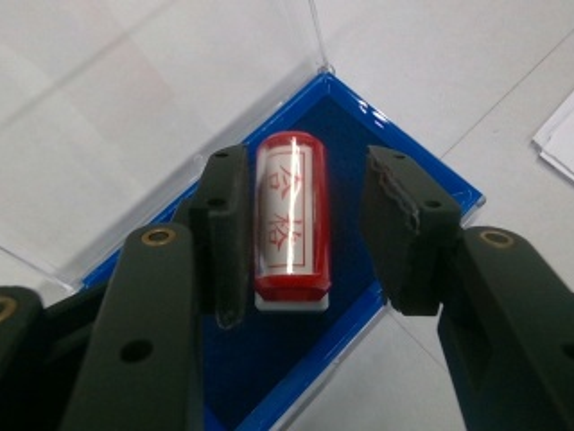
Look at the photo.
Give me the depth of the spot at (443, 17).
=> Its depth is about 19.6cm.
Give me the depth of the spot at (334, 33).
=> Its depth is about 19.5cm.
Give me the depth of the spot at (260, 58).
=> Its depth is about 18.9cm.
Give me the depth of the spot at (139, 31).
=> Its depth is about 19.6cm.
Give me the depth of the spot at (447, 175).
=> Its depth is about 15.1cm.
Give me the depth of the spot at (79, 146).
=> Its depth is about 17.5cm.
